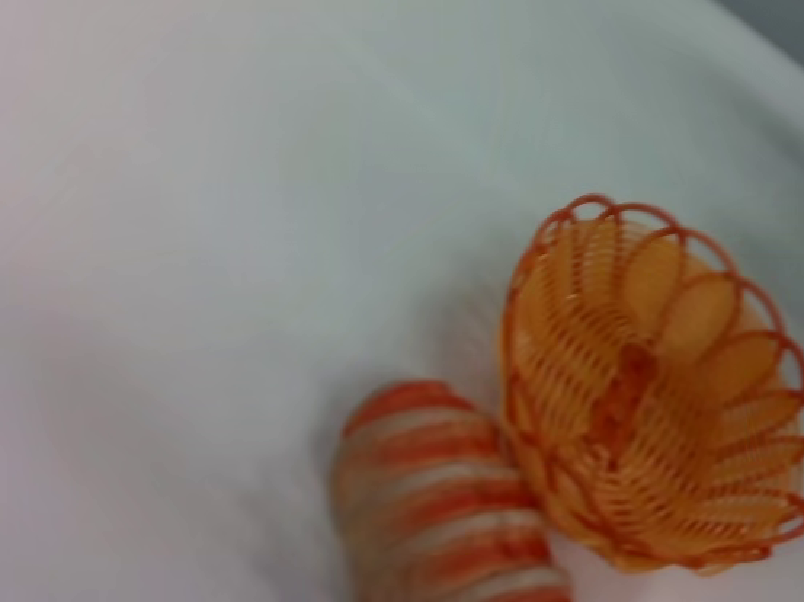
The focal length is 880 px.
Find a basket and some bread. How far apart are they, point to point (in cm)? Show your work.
Basket: pixel (582, 342), depth ≈ 35.7 cm
Bread: pixel (436, 514), depth ≈ 25.1 cm
Difference in the image plane ≈ 6.8 cm
Depth difference = 35.7 - 25.1 = 10.6 cm
Straight-line distance = √(difference in the image plane² + depth difference²) = √(6.8² + 10.6²) = 12.6 cm
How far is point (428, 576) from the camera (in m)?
0.243
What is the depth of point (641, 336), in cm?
37.7
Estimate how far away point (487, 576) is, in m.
0.244
